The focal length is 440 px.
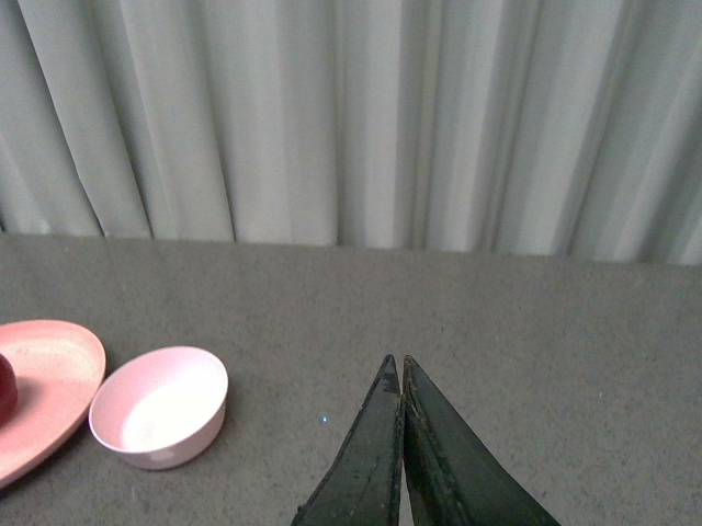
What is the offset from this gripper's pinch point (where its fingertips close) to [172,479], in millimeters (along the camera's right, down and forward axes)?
(-165, 163, 279)

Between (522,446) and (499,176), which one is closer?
(522,446)

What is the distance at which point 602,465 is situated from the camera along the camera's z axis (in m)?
0.385

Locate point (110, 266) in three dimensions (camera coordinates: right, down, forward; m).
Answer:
(-0.375, -0.002, 0.674)

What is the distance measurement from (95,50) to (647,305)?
82.5cm

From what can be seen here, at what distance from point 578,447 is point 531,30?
511mm

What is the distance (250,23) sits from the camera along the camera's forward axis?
21.87 inches

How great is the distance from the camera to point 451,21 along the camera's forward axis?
22.37 inches

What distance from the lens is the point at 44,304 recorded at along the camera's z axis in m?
0.599

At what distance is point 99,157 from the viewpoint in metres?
0.653

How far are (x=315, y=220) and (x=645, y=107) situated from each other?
1.632ft

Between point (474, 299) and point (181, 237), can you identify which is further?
point (181, 237)

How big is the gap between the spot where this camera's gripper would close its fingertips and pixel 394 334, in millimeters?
441

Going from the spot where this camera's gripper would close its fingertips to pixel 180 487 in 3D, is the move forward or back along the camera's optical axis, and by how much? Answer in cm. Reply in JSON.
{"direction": "forward", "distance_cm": 27.3}

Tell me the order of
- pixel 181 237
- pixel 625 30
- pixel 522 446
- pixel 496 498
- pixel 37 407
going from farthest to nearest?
pixel 181 237 > pixel 625 30 > pixel 37 407 > pixel 522 446 > pixel 496 498

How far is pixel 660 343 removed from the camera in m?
0.520

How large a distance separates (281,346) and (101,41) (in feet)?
1.602

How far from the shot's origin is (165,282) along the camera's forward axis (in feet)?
2.094

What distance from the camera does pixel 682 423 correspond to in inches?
16.67

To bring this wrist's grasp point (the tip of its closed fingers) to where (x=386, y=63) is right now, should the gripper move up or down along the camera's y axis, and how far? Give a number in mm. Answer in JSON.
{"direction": "up", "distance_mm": 294}

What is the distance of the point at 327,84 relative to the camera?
0.601 m

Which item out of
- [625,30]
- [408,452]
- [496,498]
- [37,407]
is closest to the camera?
[496,498]

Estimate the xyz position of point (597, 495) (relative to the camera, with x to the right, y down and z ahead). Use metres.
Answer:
(0.206, 0.191, 0.362)

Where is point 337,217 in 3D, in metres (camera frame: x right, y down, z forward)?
(-0.024, -0.084, 0.719)

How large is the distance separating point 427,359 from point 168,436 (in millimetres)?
279

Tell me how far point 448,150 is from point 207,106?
0.356m
